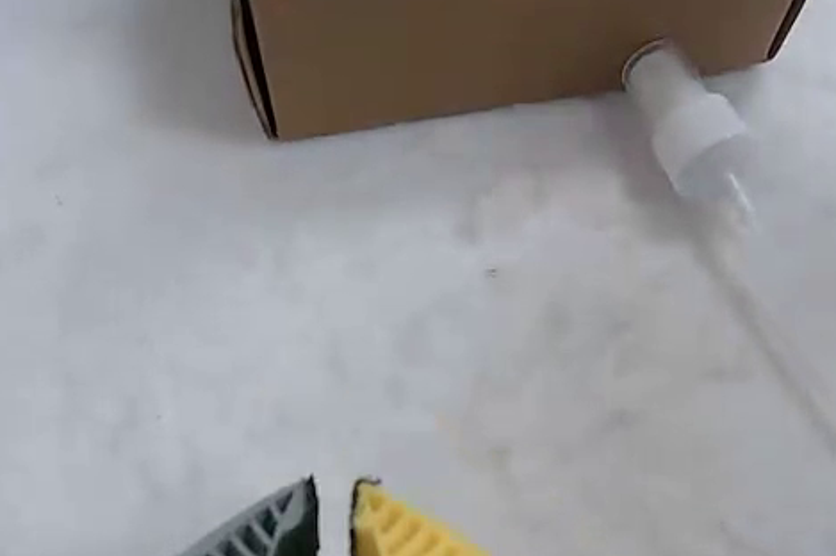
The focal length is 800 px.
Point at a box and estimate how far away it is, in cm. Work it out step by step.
Position in the image: (521, 27)
Endpoints: (230, 21), (795, 21)
Apparent span = 795 - 230 = 565 px
True span ~ 16.1 cm
Depth = focal length * true span / apparent span = 800 * 16.1 / 565 = 22.8 cm
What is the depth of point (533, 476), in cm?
18.2
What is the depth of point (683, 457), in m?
0.186
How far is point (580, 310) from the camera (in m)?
0.205
